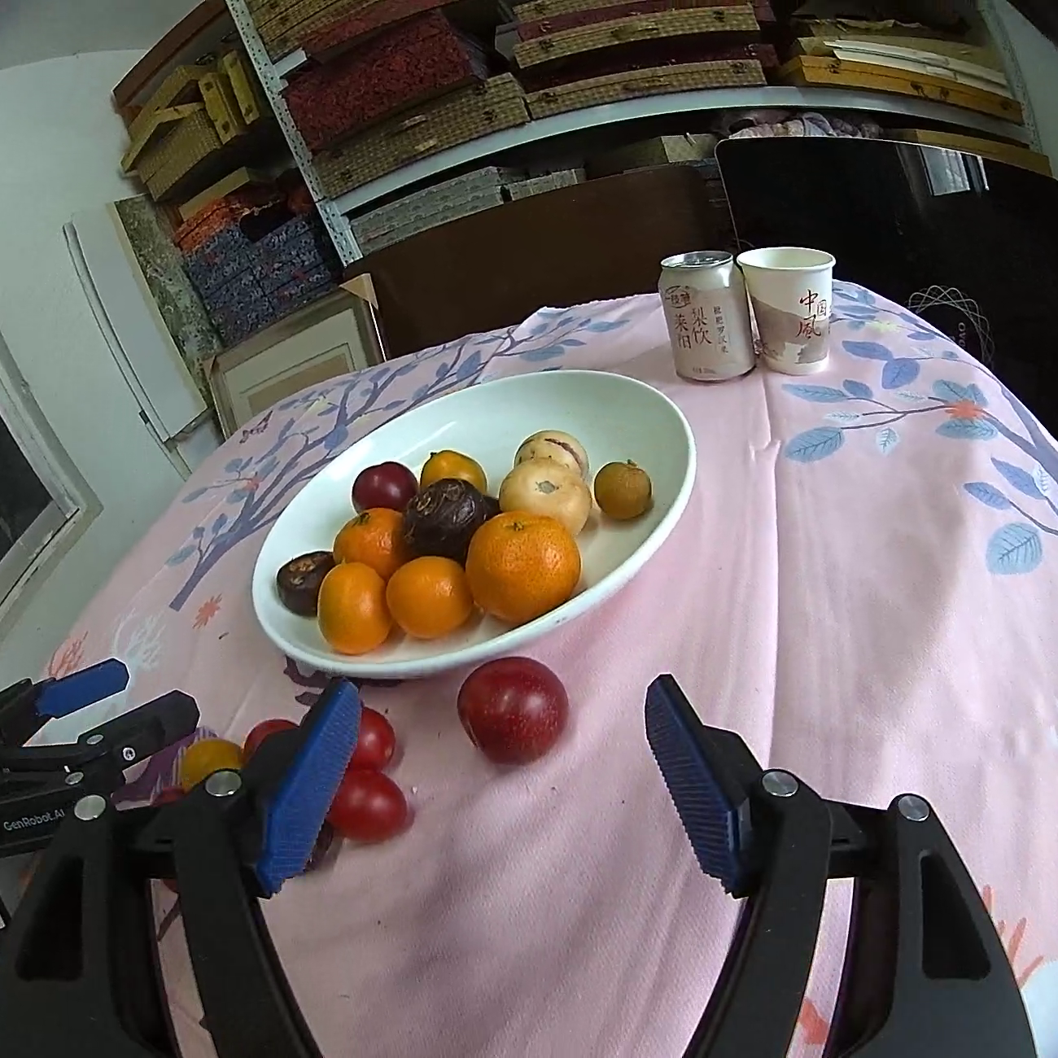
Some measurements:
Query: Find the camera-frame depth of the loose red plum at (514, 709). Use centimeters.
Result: ~15.6 cm.
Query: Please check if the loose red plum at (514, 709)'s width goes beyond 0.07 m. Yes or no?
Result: No.
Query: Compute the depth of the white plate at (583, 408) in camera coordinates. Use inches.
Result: ~12.4 in.
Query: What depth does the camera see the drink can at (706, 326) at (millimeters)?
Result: ~300 mm.
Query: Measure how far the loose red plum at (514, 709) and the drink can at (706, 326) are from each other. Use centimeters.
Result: ~28.6 cm.
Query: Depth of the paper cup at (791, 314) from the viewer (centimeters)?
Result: ~26.7 cm.
